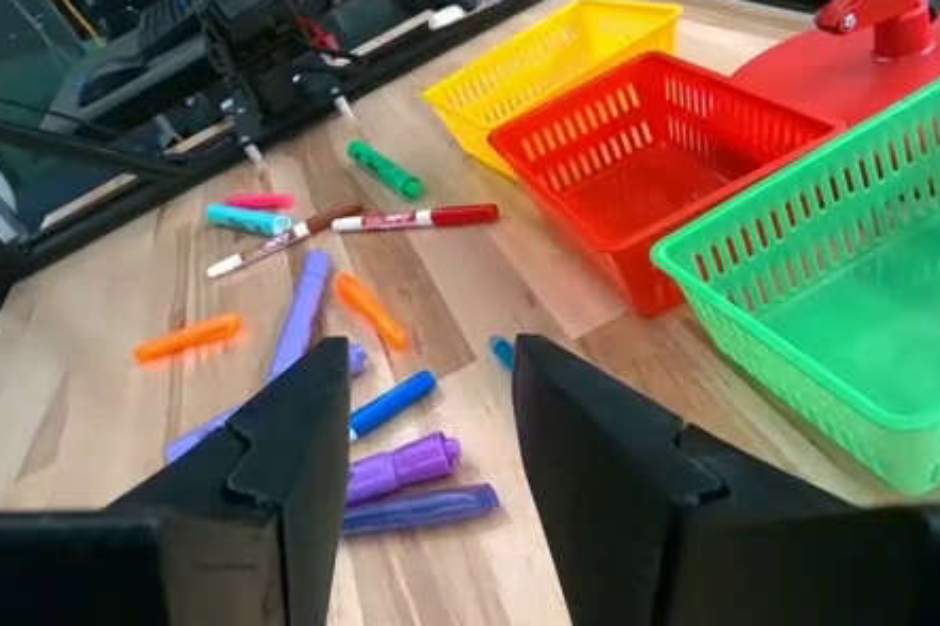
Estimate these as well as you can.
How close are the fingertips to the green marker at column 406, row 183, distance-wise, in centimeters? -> 41.5
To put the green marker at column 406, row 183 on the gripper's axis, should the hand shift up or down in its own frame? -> down
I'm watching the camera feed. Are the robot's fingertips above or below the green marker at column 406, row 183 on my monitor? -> below
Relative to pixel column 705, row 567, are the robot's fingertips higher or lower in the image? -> higher
